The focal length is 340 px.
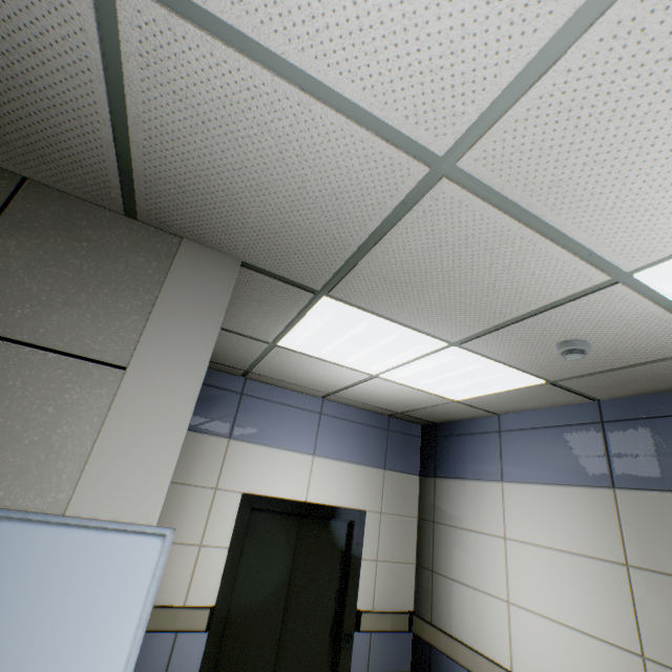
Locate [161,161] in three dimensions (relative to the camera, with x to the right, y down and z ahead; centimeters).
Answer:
(-65, -65, 126)

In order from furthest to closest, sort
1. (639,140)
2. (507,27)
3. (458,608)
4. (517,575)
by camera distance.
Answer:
1. (458,608)
2. (517,575)
3. (639,140)
4. (507,27)

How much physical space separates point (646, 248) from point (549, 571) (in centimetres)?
279

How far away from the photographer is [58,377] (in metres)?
1.29

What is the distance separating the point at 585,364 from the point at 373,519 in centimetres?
296

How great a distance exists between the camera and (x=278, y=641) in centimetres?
334

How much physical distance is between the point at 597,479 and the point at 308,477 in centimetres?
273

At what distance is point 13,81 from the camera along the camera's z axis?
3.49 feet

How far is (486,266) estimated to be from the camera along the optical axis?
4.98 feet

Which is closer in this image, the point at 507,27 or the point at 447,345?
the point at 507,27

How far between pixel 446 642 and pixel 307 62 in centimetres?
467

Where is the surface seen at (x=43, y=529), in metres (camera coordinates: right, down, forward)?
(-0.89, 0.59, 1.03)

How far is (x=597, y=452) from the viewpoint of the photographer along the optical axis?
274 centimetres

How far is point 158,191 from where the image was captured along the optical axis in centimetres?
140

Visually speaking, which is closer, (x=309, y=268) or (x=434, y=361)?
(x=309, y=268)

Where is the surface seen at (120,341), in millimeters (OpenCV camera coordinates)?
(-915, 24, 1425)

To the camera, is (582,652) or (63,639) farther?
(582,652)

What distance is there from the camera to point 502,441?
355 centimetres

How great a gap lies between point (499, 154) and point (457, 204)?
22 centimetres

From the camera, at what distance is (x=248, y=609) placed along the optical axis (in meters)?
3.31

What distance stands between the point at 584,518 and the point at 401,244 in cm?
279

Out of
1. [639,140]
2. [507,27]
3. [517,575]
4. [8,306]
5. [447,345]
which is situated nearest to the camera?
[507,27]

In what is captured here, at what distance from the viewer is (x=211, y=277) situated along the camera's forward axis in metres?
1.66
